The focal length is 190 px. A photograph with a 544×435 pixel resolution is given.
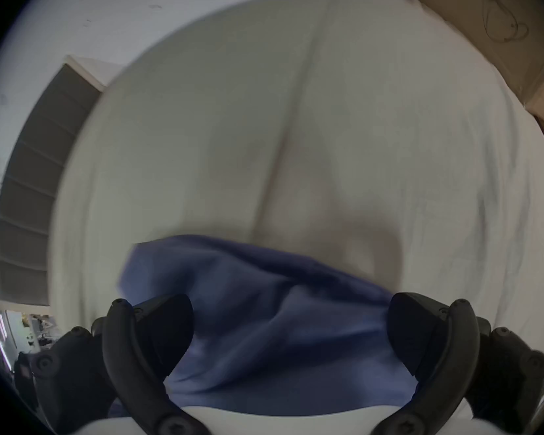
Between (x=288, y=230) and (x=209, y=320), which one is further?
(x=288, y=230)

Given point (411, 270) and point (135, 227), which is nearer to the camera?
point (411, 270)

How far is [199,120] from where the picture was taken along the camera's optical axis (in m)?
0.154

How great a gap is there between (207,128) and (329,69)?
0.406 feet

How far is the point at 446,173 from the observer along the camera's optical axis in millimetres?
86

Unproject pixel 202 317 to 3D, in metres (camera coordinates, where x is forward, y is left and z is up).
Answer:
(0.078, 0.034, -0.048)

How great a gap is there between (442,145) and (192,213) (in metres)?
0.194

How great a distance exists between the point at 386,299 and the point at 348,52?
0.713 feet

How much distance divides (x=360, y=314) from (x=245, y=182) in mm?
104

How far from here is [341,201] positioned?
105mm

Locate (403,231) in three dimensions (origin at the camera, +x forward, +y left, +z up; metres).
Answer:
(0.091, -0.077, -0.009)

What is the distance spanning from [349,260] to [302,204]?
43 mm

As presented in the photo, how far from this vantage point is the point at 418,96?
10.0 cm

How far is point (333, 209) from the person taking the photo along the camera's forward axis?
105 millimetres

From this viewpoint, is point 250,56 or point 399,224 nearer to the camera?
point 399,224

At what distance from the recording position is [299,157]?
0.386 feet

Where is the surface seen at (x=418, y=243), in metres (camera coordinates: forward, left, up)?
(0.086, -0.085, -0.016)

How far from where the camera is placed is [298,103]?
0.127 metres

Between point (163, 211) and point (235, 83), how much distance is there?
141 mm

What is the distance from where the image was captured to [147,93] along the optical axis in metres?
0.218

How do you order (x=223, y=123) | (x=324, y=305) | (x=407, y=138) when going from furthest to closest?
(x=223, y=123), (x=407, y=138), (x=324, y=305)

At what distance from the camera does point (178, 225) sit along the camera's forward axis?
0.439 feet

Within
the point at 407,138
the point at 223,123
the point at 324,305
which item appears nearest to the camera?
the point at 324,305
